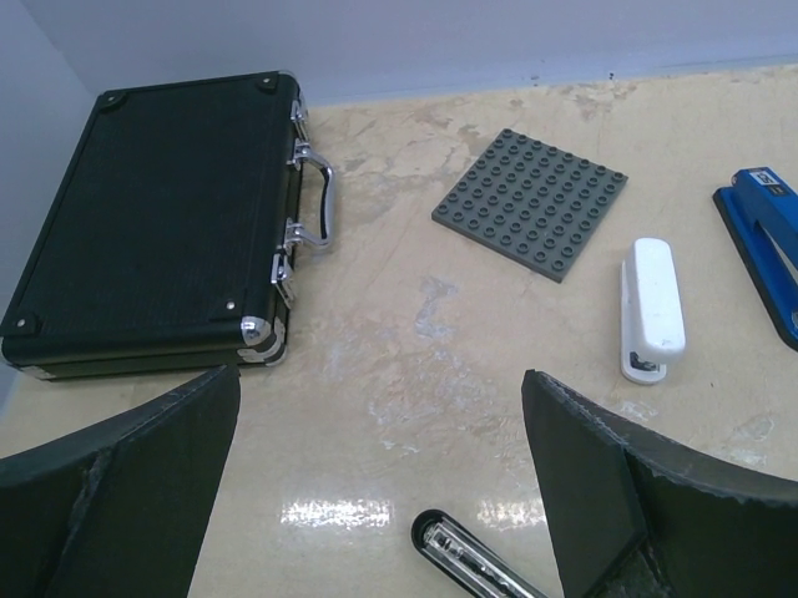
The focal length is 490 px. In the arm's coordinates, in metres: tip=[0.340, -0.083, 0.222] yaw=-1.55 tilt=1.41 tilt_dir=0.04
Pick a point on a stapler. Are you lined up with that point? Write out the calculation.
Stapler: at (757, 208)
Where the gripper would land, going straight down: (429, 505)
Gap right in the image ≈ 0.264 m
Gap up in the image ≈ 0.200 m
Image right, in the arm's axes = (cos(yaw), sin(yaw)) = (cos(-1.55), sin(-1.55)) = (0.021, -1.000)
Image up, in the arm's axes = (-sin(yaw), cos(yaw)) = (1.000, 0.021)
Move = gap right * image right + gap up * image up = 0.264 * (0.021, -1.000) + 0.200 * (1.000, 0.021) = (0.206, -0.260) m
New position = tip + move = (0.340, -0.083) + (0.206, -0.260) = (0.546, -0.343) m
Distance to move = sqrt(0.206^2 + (-0.260)^2) = 0.332 m
Lined up (within 0.02 m)? 0.332 >= 0.02, so no
